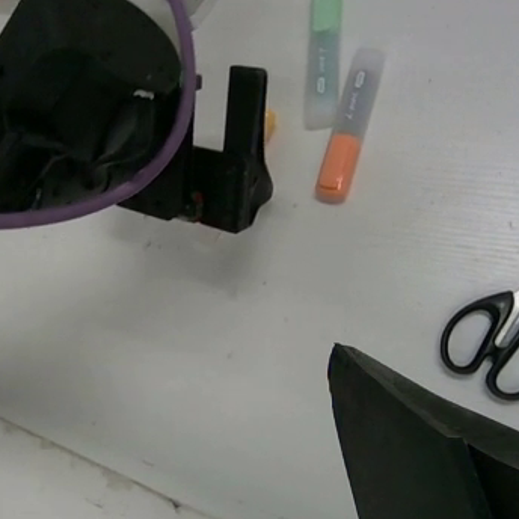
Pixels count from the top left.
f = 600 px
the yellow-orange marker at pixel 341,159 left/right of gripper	right
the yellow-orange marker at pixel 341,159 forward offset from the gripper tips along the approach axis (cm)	26.2
